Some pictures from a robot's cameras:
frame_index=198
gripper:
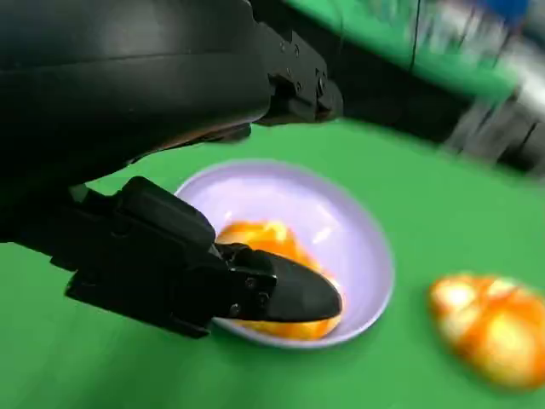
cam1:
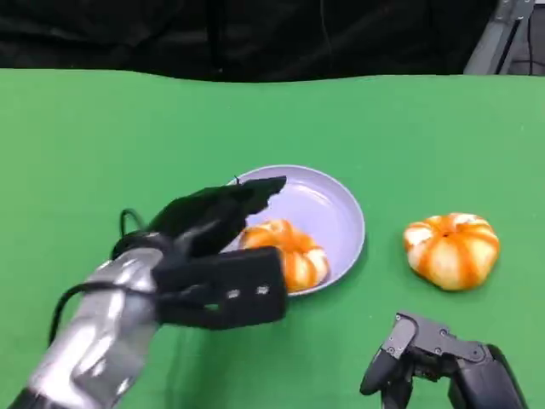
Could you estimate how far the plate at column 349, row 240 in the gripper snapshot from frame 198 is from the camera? 32.7 centimetres
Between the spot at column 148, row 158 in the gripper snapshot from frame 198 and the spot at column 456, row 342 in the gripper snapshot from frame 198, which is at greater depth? the spot at column 148, row 158 in the gripper snapshot from frame 198
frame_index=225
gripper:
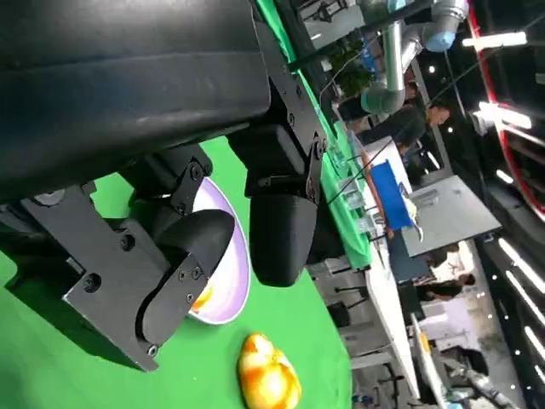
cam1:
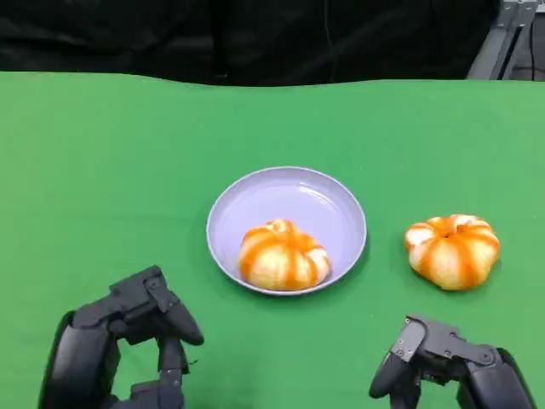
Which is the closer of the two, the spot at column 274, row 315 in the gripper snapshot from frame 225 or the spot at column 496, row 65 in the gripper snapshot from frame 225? the spot at column 274, row 315 in the gripper snapshot from frame 225
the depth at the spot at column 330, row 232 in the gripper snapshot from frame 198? 33.1 centimetres
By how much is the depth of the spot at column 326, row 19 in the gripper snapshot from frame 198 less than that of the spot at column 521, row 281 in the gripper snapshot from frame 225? 406.8 centimetres
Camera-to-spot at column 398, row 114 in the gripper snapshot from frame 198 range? 84.6 centimetres
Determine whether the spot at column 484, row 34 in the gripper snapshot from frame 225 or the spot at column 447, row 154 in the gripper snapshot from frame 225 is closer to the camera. the spot at column 484, row 34 in the gripper snapshot from frame 225
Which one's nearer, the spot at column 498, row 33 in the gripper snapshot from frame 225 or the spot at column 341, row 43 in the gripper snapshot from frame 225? the spot at column 341, row 43 in the gripper snapshot from frame 225
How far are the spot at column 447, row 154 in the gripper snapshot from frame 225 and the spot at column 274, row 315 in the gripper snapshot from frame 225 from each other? 639.8 centimetres
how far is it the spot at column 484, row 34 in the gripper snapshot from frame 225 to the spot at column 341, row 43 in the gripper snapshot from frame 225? 558.1 centimetres
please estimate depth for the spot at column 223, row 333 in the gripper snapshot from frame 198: 23.1 centimetres
